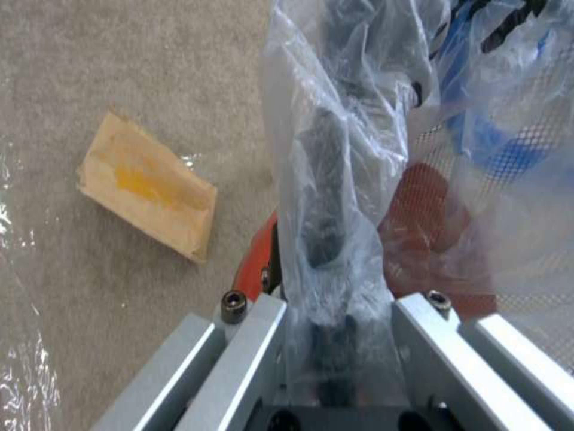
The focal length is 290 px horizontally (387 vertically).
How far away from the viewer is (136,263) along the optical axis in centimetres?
37.0

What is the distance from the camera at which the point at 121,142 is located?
327mm

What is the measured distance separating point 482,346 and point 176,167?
1.090 feet

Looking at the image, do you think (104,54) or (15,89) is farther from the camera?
(104,54)

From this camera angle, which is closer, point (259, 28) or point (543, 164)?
point (543, 164)

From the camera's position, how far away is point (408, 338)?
3.28 inches

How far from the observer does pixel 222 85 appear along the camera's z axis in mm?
524

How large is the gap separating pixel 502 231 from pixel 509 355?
0.151 metres

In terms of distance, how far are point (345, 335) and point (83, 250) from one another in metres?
0.369

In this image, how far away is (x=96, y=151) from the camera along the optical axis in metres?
0.321

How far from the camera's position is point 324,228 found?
0.091m

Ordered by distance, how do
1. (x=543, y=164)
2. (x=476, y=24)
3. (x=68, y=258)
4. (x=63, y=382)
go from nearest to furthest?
(x=476, y=24)
(x=543, y=164)
(x=63, y=382)
(x=68, y=258)

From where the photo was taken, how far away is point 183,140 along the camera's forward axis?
455 millimetres

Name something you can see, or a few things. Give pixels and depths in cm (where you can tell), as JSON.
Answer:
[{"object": "red bin wall", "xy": [254, 263]}, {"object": "clear bag liner", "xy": [359, 119]}, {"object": "tan paper bag", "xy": [147, 186], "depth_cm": 33.8}]

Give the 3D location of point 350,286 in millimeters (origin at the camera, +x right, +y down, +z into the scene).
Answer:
(20, 17, 93)

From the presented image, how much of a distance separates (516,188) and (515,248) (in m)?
0.032

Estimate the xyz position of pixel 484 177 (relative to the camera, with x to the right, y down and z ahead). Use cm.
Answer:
(12.4, -1.8, 18.3)

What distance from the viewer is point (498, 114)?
0.159m
